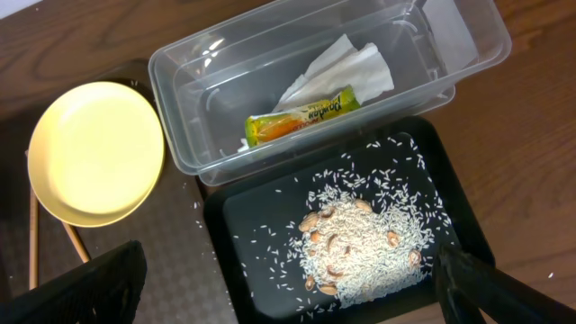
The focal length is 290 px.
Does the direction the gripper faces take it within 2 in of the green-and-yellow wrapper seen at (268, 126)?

Yes.

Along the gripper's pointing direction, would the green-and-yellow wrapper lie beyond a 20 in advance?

No.

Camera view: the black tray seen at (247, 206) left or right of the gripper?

left

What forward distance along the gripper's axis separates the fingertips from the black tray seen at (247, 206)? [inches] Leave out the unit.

9.0

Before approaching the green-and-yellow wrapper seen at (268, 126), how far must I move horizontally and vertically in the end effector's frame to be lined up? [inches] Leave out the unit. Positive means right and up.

-0.8, -1.2

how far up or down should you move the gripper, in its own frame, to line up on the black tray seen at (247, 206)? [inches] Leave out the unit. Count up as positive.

-5.0

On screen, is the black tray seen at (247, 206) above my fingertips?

Yes.

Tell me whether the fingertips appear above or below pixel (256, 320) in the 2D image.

Above.

